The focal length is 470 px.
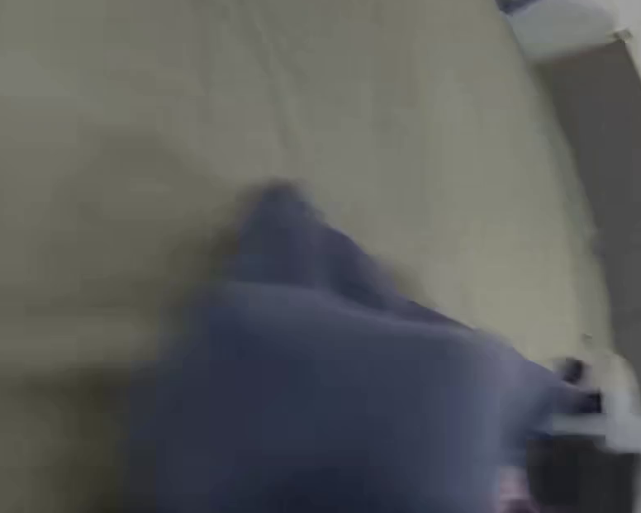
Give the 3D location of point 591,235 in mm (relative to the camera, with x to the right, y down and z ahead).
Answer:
(625, -63, 970)

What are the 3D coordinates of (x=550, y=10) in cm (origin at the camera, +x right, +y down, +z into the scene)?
(62.8, -72.3, 111.8)

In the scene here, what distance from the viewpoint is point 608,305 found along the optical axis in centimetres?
93.6

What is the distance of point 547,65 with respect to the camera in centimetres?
119.8

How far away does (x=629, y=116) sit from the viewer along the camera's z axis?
1.03 metres

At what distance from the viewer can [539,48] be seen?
1.24 meters

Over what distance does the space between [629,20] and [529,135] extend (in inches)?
35.77

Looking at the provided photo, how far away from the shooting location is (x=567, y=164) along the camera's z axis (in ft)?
3.15

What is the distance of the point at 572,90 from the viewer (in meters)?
1.13

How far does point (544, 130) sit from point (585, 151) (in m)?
0.33

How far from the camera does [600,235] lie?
99.0cm

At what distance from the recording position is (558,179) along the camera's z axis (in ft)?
2.64

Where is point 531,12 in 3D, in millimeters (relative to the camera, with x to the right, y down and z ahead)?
(574, -712, 1135)

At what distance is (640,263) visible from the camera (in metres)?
0.92
